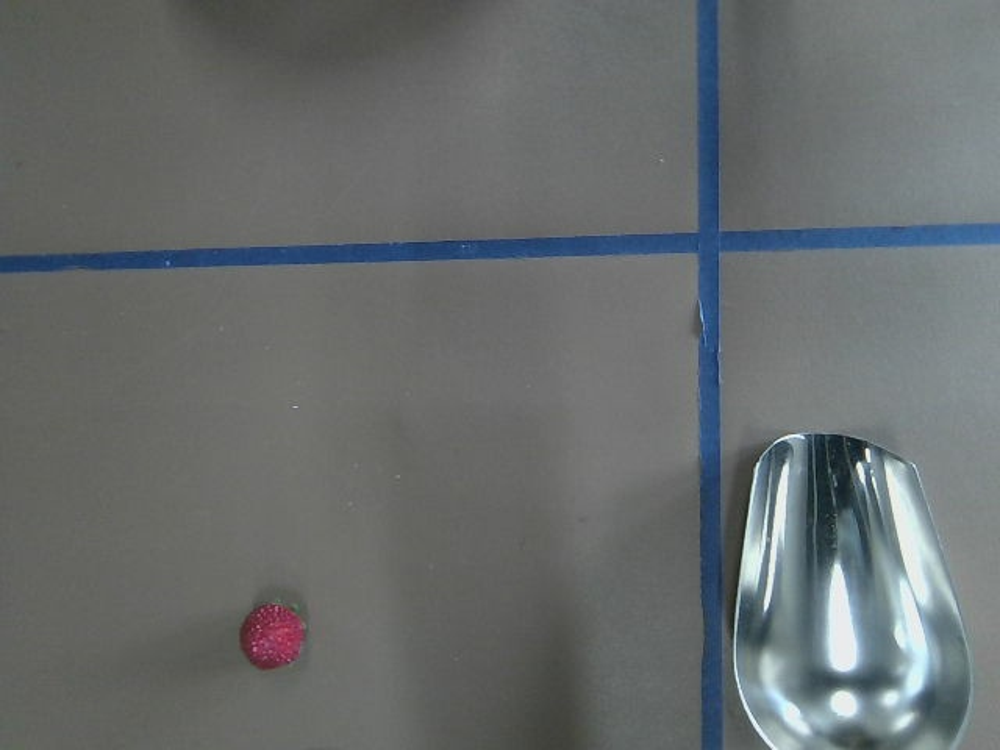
the strawberry at x=272, y=633 how wide
Write numbers in words. -> Three centimetres
